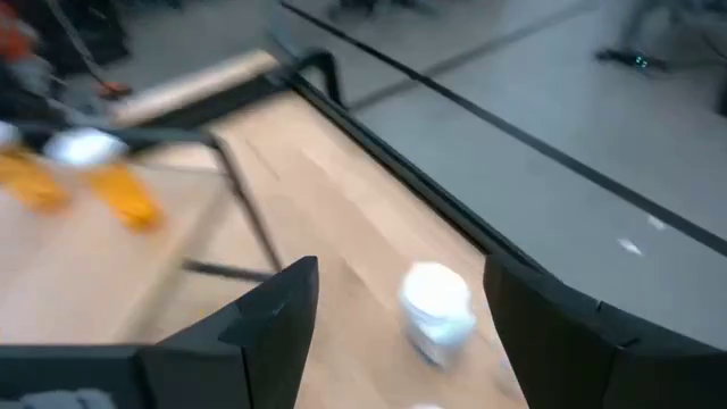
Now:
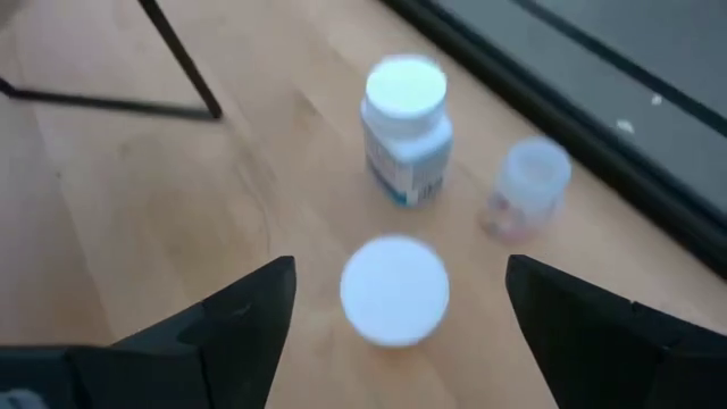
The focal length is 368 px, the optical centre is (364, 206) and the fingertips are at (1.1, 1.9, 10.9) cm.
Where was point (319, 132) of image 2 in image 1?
[364, 299]
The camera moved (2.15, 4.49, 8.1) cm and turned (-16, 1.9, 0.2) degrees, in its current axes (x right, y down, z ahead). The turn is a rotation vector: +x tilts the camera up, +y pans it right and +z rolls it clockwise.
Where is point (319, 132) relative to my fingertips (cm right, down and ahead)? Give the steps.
In image 1: (364, 299)
Lens distortion: small
With the camera's turn undone = (364, 299) rotated by (16, -1.9, -0.2) degrees = (352, 194)
Shift in y = 194 - 132 = 62 px
Pixels from centre = 194 - 206 = -12 px
Depth = (focal length * move down - pixels from centre * move ahead) / shift = (368 * 4.49 - (-12) * 8.1) / 62 = (1652.32 - (-97.2)) / 62 = 1749.52 / 62 = 28.2 cm
Right of the camera = (x - centre x) * depth / focal length = (319 - 364) * 28.2 / 368 = -3.4 cm
Down from the camera = (y - centre y) * depth / focal length = (132 - 206) * 28.2 / 368 = -5.7 cm
From the fingertips = (right, down, depth) - fingertips = (-3.4, -5.7, 28.2) - (1.1, 1.9, 10.9) = (-4.5, -7.6, 17.3) cm
If I closed now, would that point be between the fingertips? no
